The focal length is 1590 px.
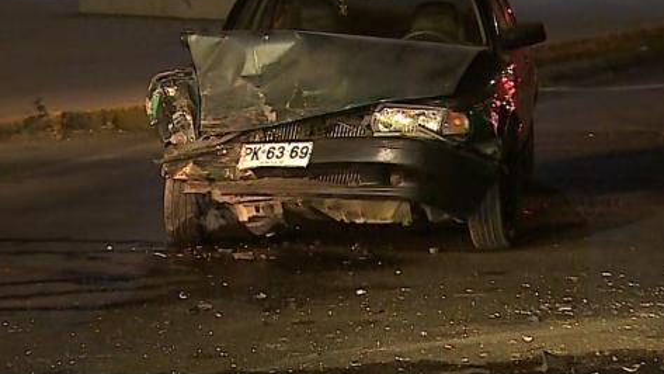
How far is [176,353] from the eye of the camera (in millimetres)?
6604

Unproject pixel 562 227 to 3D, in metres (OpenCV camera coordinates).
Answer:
(1.33, 0.23, 9.14)

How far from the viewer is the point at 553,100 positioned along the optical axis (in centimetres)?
1464

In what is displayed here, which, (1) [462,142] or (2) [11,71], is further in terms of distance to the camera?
(2) [11,71]

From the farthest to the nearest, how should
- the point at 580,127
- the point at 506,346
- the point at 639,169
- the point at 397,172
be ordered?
the point at 580,127 → the point at 639,169 → the point at 397,172 → the point at 506,346

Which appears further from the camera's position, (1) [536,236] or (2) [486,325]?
(1) [536,236]

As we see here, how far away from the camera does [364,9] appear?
9494 mm

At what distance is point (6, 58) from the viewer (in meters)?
16.0

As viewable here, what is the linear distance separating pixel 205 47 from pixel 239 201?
2.69 ft

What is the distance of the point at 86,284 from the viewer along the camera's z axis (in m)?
7.84

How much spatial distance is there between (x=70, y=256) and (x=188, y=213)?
2.18ft

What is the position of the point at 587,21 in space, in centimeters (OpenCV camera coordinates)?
(326, -210, 2016)

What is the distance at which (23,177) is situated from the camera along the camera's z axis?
10983mm

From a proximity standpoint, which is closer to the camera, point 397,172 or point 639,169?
point 397,172

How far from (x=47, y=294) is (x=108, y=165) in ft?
12.7

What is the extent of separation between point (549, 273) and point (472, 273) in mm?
386

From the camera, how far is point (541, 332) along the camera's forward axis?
6842mm

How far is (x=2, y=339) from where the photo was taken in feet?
22.6

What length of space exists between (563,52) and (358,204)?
32.5ft

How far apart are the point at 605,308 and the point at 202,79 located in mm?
2408

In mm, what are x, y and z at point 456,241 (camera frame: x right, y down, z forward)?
(689, 298, 8763)

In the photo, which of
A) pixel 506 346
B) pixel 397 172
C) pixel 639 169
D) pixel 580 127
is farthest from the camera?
pixel 580 127

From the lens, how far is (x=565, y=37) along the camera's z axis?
18.3 metres
